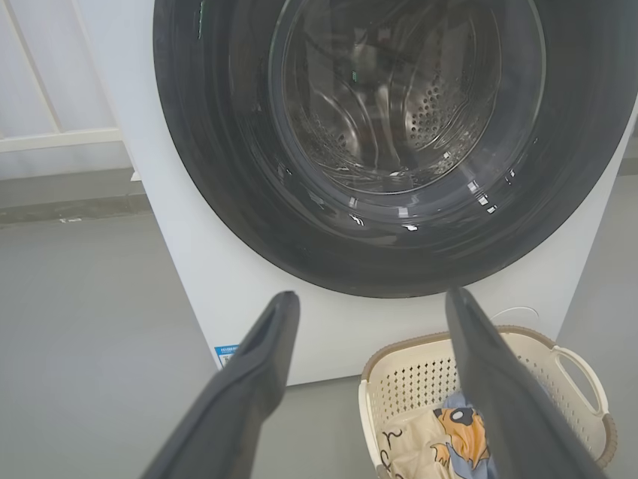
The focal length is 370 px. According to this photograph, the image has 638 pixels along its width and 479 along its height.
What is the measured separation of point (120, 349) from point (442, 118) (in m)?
0.69

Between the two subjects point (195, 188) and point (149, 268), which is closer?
point (195, 188)

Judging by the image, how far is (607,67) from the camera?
0.32 meters

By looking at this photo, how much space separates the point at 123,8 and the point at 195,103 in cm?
9.1

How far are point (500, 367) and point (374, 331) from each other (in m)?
0.50

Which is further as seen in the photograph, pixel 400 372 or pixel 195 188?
pixel 400 372

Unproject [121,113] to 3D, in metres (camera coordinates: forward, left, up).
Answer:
(0.376, 0.183, 0.118)

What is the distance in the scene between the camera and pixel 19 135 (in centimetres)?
114.7

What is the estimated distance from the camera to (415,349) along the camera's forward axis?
52.1cm

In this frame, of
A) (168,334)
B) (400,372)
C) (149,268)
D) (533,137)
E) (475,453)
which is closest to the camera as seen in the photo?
(533,137)

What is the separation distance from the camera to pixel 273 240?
1.395ft

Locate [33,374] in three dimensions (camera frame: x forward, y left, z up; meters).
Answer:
(0.718, 0.492, -0.233)

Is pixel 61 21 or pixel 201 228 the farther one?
pixel 61 21

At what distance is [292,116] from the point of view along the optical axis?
405 millimetres

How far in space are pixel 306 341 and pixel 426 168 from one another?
0.967 ft

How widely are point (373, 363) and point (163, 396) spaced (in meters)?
0.37

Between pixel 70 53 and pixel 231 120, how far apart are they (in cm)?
92.5

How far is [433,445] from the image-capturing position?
1.440 feet

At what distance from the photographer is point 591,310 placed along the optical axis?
26.31 inches

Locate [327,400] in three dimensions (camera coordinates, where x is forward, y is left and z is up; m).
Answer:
(0.600, -0.014, -0.255)

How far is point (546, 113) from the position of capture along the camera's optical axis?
0.37m

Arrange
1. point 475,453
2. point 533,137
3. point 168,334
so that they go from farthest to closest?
1. point 168,334
2. point 475,453
3. point 533,137

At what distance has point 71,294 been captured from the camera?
2.961ft
